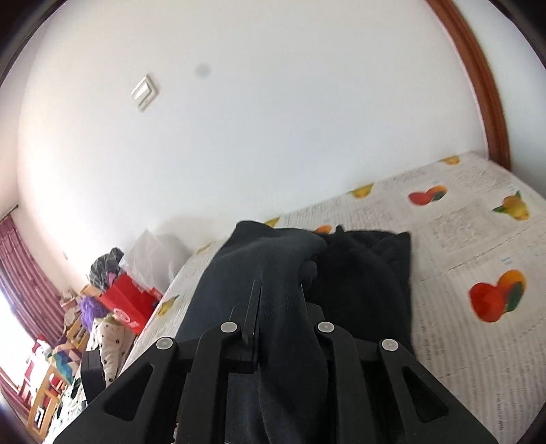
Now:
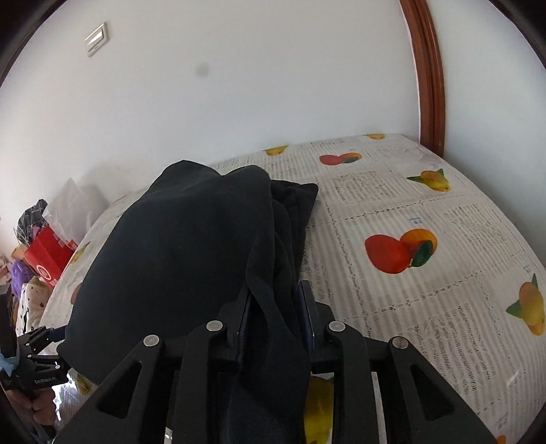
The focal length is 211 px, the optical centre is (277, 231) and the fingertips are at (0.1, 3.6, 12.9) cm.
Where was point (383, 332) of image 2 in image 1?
[483, 378]
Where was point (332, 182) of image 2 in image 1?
[429, 227]
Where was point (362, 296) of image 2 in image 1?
[468, 348]
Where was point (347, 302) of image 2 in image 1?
[457, 355]
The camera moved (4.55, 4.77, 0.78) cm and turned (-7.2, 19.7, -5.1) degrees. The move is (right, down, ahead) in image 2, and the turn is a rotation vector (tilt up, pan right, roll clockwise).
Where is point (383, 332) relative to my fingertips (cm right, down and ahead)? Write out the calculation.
In image 1: (483, 378)
Lens distortion: too large to triangulate
Estimated depth ≈ 13.5 cm
Right of the camera ≈ 8.2 cm
Down from the camera ≈ 7.8 cm
From the fingertips = (right, down, depth) - fingertips = (8.2, 7.8, 13.5) - (0.1, 3.6, 12.9) = (8.1, 4.2, 0.6) cm
Between the fingers? no
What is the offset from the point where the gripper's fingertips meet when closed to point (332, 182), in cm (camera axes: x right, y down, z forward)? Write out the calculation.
In image 1: (429, 227)
Lens distortion: too large to triangulate
Estimated depth ≈ 30.6 cm
Right of the camera ≈ 8.3 cm
Down from the camera ≈ -7.4 cm
From the fingertips = (right, down, depth) - fingertips = (8.3, -7.4, 30.6) - (0.1, 3.6, 12.9) = (8.2, -11.0, 17.7) cm
Between the fingers? no
